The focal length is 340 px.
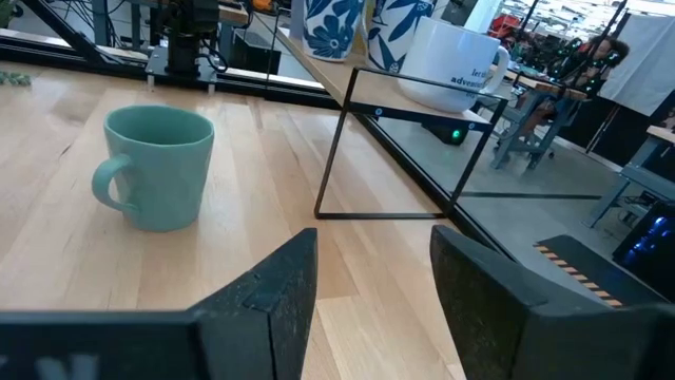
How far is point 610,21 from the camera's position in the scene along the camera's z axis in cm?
348.3

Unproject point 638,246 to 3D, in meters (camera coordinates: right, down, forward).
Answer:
(2.232, 0.426, 2.492)

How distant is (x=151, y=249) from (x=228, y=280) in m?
0.07

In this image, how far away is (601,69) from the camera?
3527mm

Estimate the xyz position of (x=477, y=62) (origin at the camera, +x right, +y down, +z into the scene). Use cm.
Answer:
(15.2, -13.5, 36.5)

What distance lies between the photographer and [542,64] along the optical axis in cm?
354.1

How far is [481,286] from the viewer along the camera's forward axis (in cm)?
7.2

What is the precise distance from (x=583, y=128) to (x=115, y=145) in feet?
18.20

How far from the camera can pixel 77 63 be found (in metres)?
0.57

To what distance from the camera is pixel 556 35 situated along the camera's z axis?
352.8cm

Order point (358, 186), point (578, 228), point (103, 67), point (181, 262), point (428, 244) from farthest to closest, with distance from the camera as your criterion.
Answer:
point (578, 228)
point (103, 67)
point (358, 186)
point (428, 244)
point (181, 262)

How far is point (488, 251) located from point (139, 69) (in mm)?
698

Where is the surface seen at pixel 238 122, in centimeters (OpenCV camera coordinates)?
(-15.8, -10.7, 56.0)

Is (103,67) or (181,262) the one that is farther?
(103,67)

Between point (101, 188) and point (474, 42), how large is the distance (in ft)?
1.19

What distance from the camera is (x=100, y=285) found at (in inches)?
9.86

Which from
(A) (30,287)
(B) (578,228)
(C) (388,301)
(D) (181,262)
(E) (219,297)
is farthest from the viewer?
(B) (578,228)

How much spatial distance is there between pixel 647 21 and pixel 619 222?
2.22m

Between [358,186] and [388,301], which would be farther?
[358,186]

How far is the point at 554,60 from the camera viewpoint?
349.0 centimetres

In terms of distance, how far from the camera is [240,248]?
32.2 cm

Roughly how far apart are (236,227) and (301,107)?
414 millimetres

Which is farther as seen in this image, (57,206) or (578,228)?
(578,228)
